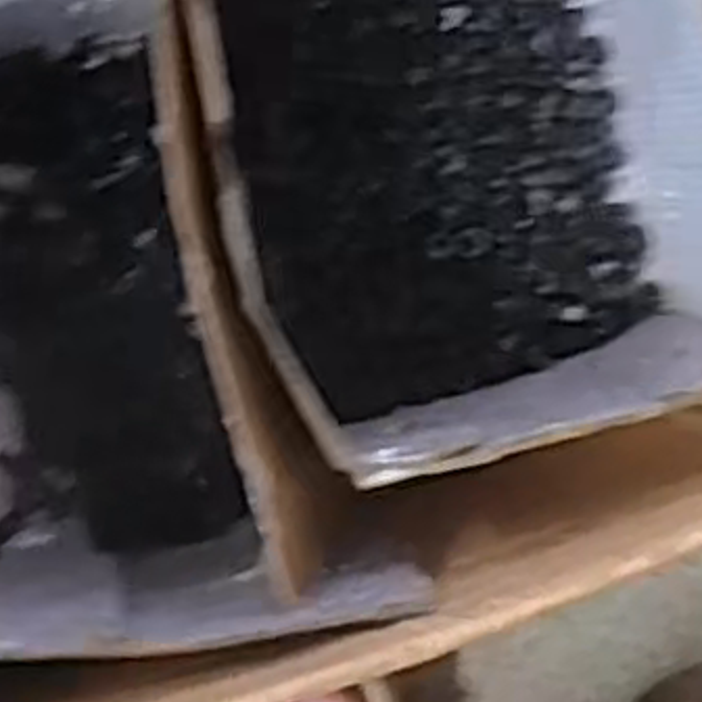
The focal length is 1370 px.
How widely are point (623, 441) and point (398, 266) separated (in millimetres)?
95

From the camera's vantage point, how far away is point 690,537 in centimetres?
38.3

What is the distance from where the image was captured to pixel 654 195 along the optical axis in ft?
1.61

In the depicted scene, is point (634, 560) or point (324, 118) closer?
point (634, 560)

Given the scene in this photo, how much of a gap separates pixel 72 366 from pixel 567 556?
180 mm

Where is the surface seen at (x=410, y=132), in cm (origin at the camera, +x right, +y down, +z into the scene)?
(2.0, -7.5, 46.6)

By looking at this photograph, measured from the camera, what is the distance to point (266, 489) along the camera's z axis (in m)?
0.38

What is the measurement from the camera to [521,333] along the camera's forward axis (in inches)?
18.73

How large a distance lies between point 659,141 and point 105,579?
0.794 ft

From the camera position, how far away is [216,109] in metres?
0.38

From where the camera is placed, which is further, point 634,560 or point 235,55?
point 235,55

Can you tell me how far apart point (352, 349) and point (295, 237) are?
0.04 metres

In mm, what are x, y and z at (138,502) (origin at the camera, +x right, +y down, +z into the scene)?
(-72, 51, 470)

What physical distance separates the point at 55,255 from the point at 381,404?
4.76 inches

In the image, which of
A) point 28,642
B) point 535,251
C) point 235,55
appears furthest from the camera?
point 535,251

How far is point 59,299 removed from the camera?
0.46m

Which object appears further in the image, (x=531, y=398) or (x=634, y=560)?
(x=531, y=398)

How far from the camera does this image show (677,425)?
1.494ft

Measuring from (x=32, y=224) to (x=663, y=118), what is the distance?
223 millimetres

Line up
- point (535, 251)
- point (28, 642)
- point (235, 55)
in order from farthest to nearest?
point (535, 251) → point (235, 55) → point (28, 642)

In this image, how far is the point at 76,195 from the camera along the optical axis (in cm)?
46.2

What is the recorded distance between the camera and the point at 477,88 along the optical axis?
1.540ft

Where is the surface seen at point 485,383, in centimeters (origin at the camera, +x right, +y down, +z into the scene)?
(4.5, 1.1, 46.6)
